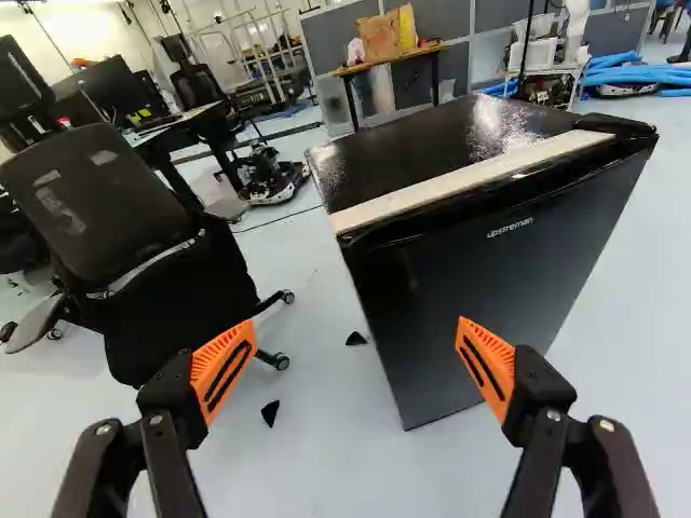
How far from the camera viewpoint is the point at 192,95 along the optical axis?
2097 mm

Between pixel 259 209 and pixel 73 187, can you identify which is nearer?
pixel 73 187

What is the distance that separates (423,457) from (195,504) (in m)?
0.908

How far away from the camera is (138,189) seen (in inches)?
31.62

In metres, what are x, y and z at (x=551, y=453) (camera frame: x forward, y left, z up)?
(0.091, -0.071, -0.067)

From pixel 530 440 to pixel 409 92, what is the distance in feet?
11.646

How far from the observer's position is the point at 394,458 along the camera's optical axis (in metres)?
0.801

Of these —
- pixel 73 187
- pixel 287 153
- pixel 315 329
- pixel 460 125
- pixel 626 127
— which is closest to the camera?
pixel 626 127

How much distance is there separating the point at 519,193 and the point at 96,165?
109.8 centimetres

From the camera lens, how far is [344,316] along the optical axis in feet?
4.068

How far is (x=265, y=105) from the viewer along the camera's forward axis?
5.461 m

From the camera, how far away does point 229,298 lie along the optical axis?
80.0 cm

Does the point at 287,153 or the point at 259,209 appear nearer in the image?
the point at 259,209

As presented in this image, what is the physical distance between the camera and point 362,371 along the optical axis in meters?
1.026

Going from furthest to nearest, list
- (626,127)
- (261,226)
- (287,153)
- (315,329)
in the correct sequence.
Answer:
1. (287,153)
2. (261,226)
3. (315,329)
4. (626,127)

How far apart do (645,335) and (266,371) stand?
145.1 cm

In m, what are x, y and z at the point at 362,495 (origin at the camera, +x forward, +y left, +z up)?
(0.753, -0.019, -0.670)

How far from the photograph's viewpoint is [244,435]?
95.8 cm

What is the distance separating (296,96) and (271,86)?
574 millimetres

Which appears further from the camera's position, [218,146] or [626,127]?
[218,146]

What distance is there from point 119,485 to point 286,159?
11.940ft

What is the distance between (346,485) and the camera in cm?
78.1

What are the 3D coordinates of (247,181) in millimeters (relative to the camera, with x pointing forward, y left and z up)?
(2659, 1116, 907)
